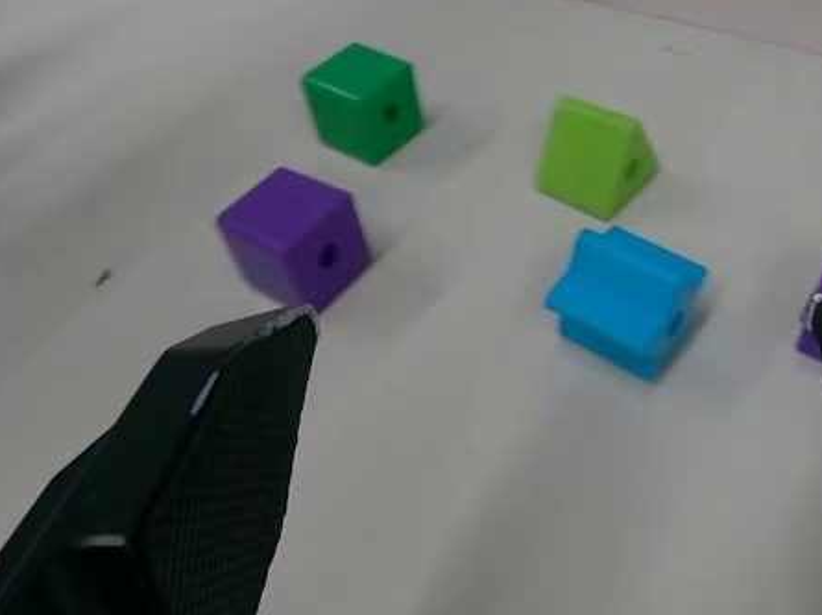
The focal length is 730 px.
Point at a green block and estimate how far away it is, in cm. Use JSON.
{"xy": [361, 93], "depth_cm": 24.0}
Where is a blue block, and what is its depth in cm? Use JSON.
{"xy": [625, 296], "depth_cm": 18.0}
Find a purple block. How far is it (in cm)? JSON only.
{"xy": [296, 241], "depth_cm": 19.2}
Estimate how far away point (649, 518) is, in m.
0.157
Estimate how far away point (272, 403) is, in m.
0.083
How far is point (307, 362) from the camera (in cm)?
10.1
